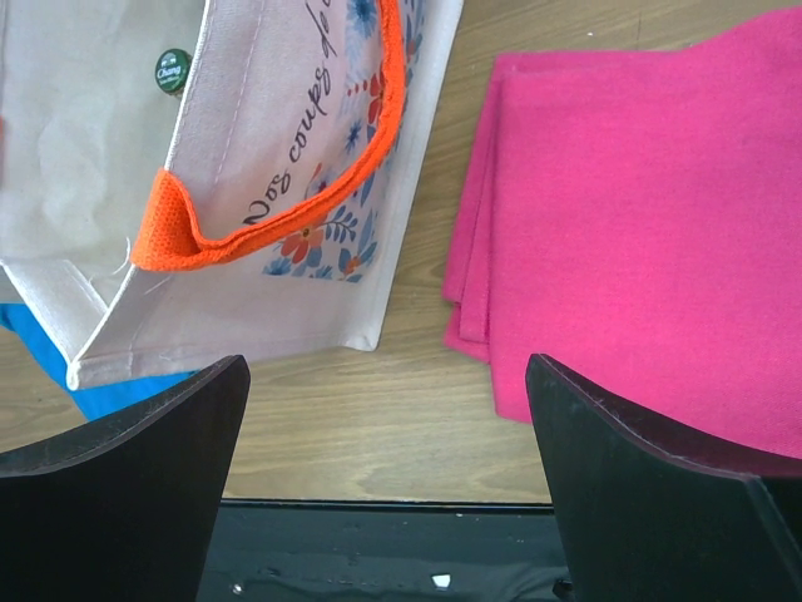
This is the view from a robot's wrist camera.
Q1. Suppose the lens faces south horizontally: is the bag at 109,257 more to the east or west of the image centre?
A1. east

Q2. Which direction, right or left, do you sweep the orange handle at 171,243 to get it farther from the gripper, as the camera sees it?
A2. left

Q3. Does the right half of the photo contain more or less of the pink cloth at 644,264 than the left half?
A3. more

